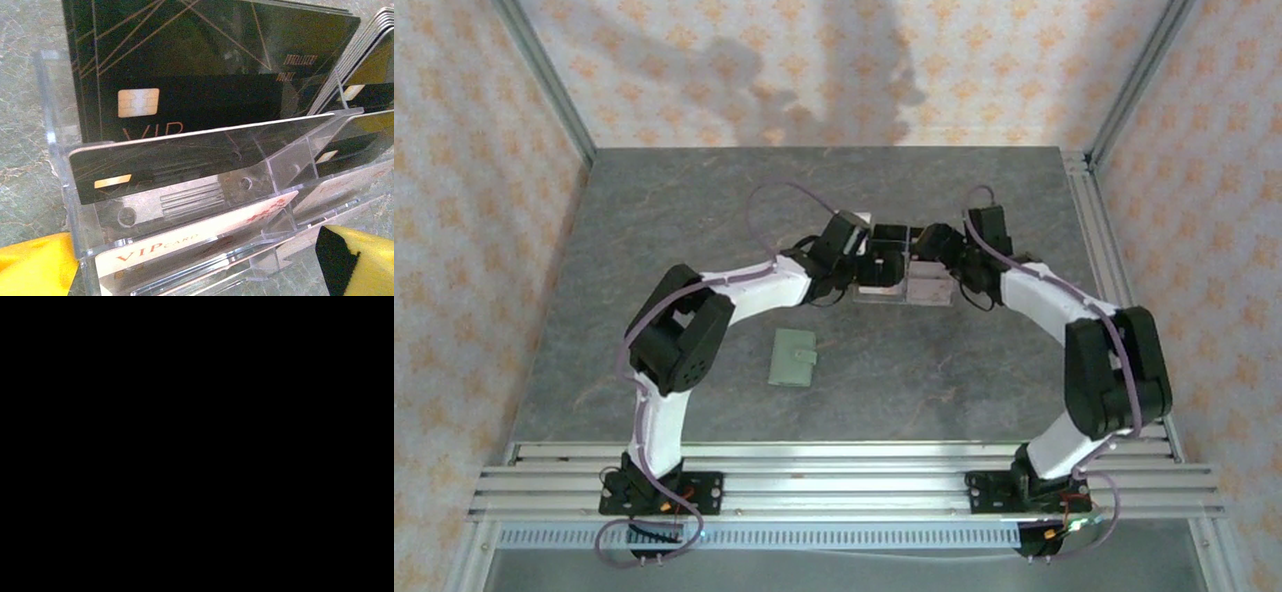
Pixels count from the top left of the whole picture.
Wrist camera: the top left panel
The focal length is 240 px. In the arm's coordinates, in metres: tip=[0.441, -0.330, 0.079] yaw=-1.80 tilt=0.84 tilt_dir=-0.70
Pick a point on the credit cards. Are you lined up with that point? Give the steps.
Credit cards: at (185, 242)
Going straight down, the gripper lands at: (195, 238)
Offset right in the picture: about -0.002 m
Offset up in the picture: about -0.001 m
Picture right, in the arm's axes = (cos(yaw), sin(yaw)) = (cos(-1.80), sin(-1.80)) = (-0.227, -0.974)
Picture up, in the arm's axes = (-sin(yaw), cos(yaw)) = (0.974, -0.227)
Move = offset right * picture right + offset up * picture up = -0.002 * (-0.227, -0.974) + (-0.001) * (0.974, -0.227) = (-0.001, 0.002) m
New position = tip + move = (0.441, -0.330) + (-0.001, 0.002) = (0.440, -0.328) m
Distance to move = sqrt((-0.001)^2 + 0.002^2) = 0.002 m
Lined up (within 0.02 m)? 0.002 < 0.02, so yes
